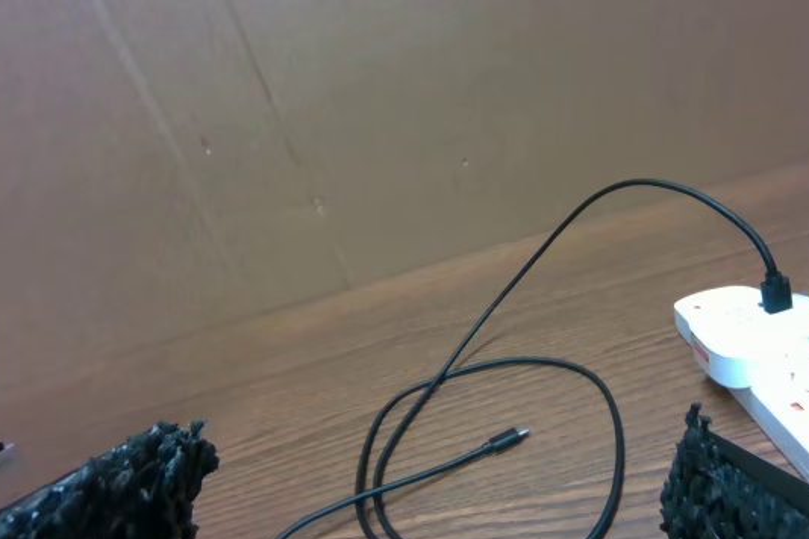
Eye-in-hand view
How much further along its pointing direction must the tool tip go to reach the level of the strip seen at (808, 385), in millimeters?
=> 148 millimeters
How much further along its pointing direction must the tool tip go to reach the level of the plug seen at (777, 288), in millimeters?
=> 176 millimeters
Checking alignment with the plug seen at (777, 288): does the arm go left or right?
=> right
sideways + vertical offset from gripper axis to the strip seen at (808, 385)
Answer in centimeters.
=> right by 20.3 centimeters and down by 9.9 centimeters
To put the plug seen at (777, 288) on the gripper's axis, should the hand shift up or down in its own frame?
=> down
